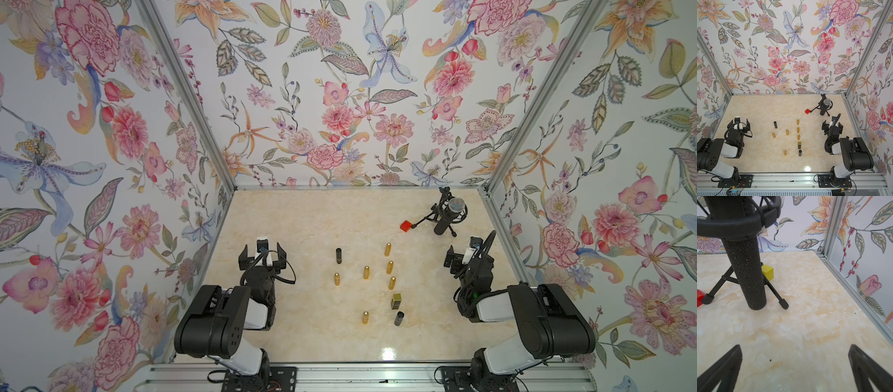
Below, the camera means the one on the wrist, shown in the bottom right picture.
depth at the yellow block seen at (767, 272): 0.29 m
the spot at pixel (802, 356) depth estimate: 0.18 m
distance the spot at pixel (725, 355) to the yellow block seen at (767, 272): 0.23 m
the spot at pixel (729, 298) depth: 0.24 m
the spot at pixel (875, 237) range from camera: 0.30 m
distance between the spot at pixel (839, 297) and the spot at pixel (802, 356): 0.17 m
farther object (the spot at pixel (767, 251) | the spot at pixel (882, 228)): the spot at pixel (767, 251)
